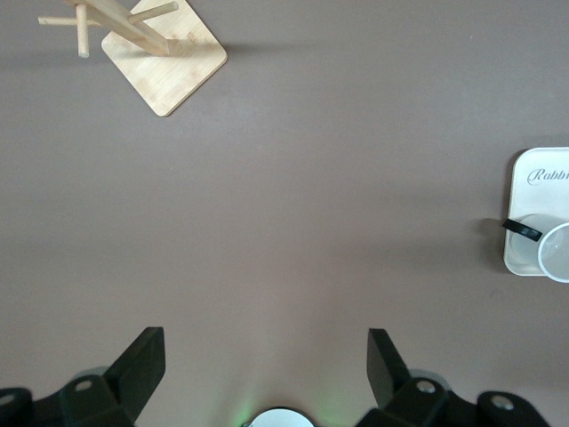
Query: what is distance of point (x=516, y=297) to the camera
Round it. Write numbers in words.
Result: sixty-two centimetres
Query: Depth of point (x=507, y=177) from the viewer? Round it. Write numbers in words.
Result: fifty-eight centimetres
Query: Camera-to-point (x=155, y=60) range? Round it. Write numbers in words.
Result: fifty-eight centimetres
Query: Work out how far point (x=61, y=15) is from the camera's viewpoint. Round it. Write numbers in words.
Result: fifty-nine centimetres
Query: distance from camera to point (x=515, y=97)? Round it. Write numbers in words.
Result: fifty-six centimetres
